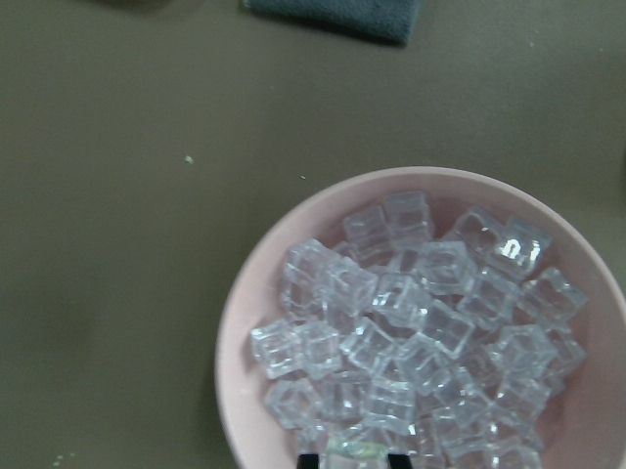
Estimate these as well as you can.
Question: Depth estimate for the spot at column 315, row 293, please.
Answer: About 0.258 m.

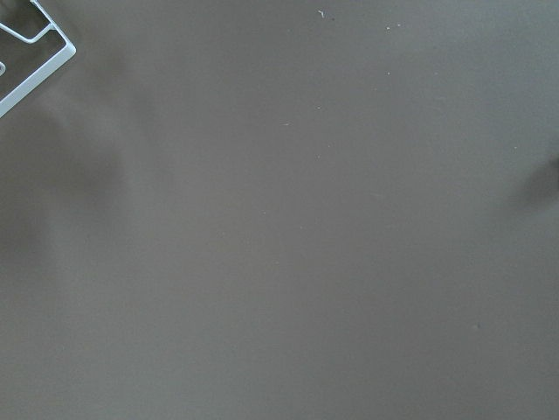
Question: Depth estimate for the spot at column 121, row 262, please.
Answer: About 0.355 m.

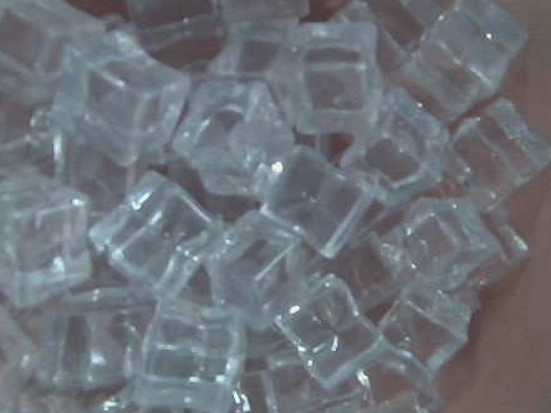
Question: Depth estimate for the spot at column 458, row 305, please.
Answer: About 0.176 m.

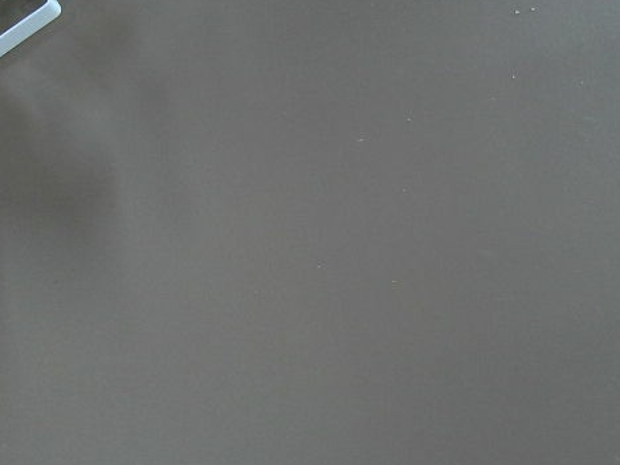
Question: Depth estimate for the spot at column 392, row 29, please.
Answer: About 0.379 m.

